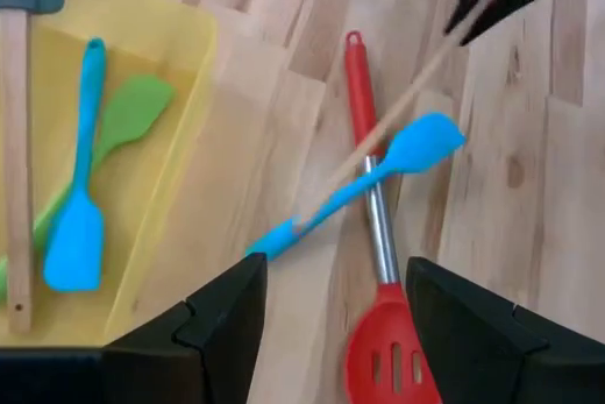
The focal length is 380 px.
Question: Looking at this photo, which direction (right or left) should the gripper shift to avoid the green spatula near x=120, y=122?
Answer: Right.

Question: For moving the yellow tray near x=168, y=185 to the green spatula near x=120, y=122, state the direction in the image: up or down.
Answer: Up.

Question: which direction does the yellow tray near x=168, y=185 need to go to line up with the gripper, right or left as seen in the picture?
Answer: Right.

